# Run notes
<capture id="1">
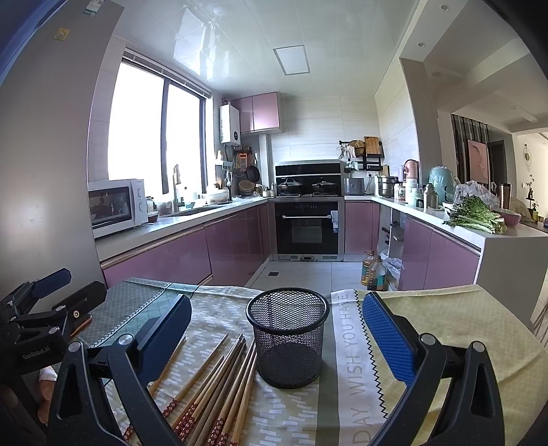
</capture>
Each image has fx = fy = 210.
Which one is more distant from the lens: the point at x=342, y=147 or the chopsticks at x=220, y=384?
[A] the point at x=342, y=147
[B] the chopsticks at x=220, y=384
[A] the point at x=342, y=147
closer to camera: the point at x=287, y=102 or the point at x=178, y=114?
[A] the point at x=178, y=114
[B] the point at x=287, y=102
[A] the point at x=178, y=114
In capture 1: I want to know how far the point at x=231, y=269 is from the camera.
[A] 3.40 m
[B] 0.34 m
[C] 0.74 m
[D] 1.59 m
[D] 1.59 m
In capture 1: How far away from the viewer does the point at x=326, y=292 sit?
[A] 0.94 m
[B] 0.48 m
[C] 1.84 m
[C] 1.84 m
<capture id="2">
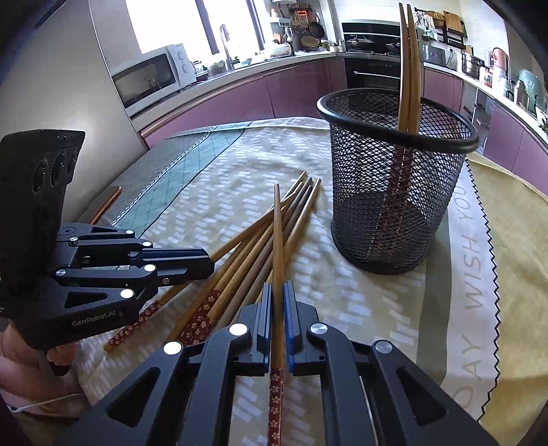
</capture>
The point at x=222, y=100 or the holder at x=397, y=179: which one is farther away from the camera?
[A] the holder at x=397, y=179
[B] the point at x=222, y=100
[B] the point at x=222, y=100
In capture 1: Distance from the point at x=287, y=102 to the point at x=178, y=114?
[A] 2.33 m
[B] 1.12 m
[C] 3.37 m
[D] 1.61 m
[D] 1.61 m
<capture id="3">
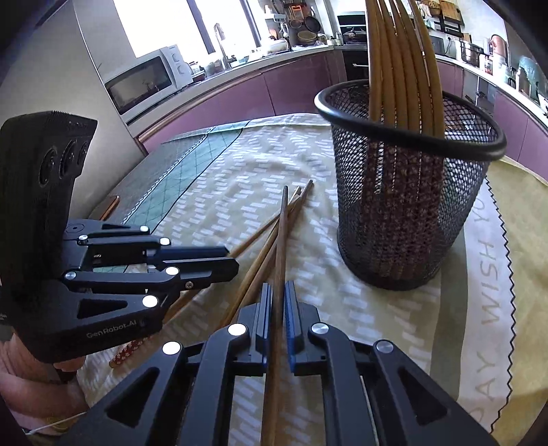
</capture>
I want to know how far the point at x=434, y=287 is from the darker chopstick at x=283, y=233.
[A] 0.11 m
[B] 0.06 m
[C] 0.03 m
[A] 0.11 m
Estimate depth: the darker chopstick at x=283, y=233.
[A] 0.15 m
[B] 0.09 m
[A] 0.15 m
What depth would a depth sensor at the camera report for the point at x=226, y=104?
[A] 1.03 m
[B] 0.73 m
[B] 0.73 m
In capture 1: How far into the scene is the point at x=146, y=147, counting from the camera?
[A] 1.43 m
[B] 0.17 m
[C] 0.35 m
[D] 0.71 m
[A] 1.43 m
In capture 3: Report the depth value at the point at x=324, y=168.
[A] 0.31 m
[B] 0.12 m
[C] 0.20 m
[C] 0.20 m
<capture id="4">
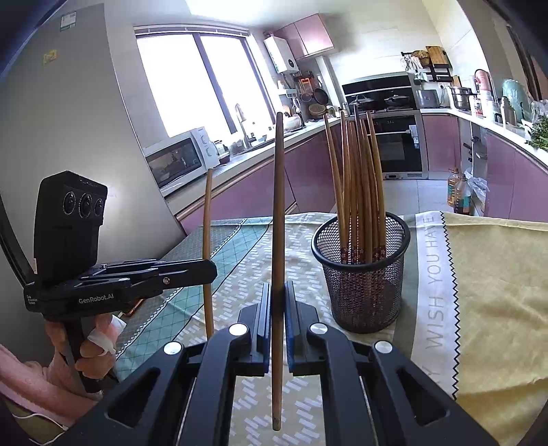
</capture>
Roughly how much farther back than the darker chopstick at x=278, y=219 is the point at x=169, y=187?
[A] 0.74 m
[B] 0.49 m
[A] 0.74 m
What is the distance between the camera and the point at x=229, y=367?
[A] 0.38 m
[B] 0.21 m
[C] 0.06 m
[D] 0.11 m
[C] 0.06 m
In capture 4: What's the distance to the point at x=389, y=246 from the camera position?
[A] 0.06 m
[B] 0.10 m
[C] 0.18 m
[C] 0.18 m
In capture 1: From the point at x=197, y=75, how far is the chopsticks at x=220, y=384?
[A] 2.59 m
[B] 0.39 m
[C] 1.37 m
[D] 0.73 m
[A] 2.59 m
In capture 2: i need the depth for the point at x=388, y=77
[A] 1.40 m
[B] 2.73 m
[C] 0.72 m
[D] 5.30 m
[A] 1.40 m
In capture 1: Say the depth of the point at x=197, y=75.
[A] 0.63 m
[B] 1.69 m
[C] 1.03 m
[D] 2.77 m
[B] 1.69 m
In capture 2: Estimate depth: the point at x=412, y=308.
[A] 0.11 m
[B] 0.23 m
[A] 0.11 m
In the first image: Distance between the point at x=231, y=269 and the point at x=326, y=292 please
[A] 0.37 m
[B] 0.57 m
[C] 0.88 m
[C] 0.88 m
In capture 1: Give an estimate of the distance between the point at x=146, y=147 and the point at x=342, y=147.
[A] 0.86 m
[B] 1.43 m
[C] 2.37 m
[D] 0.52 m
[C] 2.37 m
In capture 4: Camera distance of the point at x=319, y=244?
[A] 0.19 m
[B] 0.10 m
[A] 0.19 m
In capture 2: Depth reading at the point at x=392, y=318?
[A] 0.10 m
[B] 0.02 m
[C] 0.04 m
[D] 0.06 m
[A] 0.10 m
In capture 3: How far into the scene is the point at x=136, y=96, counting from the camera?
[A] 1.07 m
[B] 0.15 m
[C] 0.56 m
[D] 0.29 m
[C] 0.56 m
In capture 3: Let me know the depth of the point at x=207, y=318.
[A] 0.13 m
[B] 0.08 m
[A] 0.13 m
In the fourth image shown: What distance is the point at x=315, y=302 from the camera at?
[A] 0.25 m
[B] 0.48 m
[A] 0.25 m
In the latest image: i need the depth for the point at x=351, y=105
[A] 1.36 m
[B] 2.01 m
[B] 2.01 m
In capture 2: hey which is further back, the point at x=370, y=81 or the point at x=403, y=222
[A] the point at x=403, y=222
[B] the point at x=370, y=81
[B] the point at x=370, y=81
